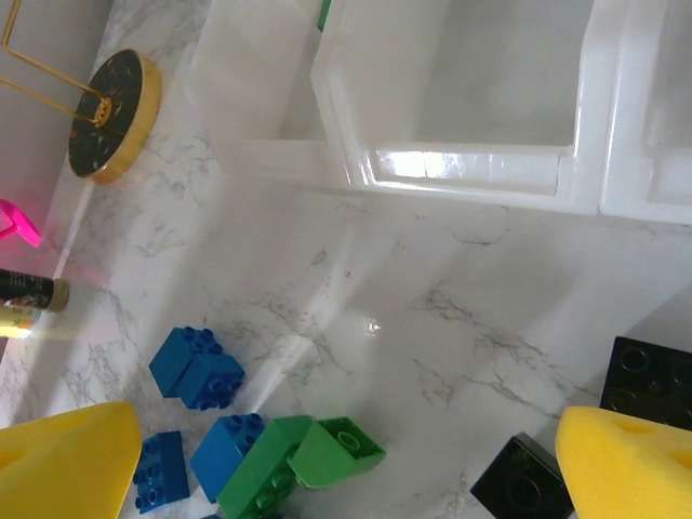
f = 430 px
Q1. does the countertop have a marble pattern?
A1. yes, it's white with grey marble-style veins.

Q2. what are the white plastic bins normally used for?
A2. they're normally used for storing and sorting things.

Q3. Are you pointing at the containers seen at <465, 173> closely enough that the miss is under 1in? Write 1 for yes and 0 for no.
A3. 0

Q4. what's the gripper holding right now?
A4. it doesn't look like it's holding anything, its fingers are wide open.

